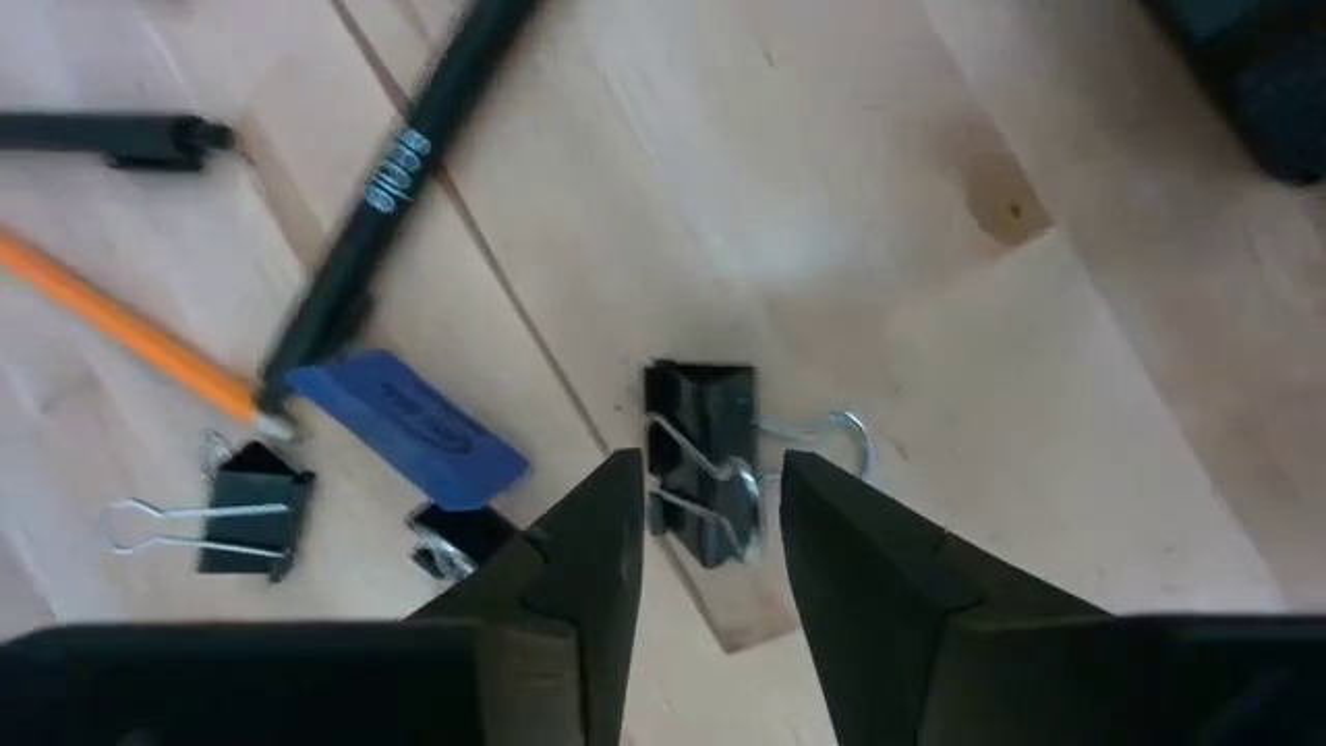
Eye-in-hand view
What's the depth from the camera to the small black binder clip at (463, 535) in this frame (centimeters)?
14.3cm

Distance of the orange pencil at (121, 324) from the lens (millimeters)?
175mm

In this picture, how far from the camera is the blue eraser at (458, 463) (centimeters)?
13.2cm

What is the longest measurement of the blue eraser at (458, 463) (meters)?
0.044m

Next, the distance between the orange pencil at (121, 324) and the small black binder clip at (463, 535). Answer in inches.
4.5in

